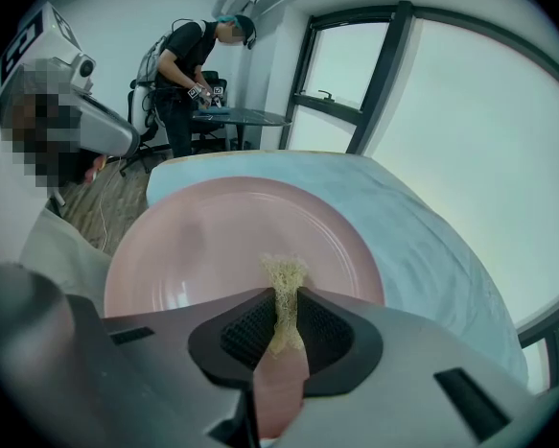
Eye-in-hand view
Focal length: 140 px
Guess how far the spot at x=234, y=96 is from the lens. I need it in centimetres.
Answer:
141.1 centimetres
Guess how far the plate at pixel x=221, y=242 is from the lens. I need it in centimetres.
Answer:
16.3 centimetres
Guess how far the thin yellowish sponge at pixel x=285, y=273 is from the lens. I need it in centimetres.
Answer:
11.5 centimetres
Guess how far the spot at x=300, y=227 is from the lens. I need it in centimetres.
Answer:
19.3 centimetres
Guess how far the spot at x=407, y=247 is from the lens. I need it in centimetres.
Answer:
21.6 centimetres
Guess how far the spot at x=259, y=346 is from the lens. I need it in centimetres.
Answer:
8.2 centimetres
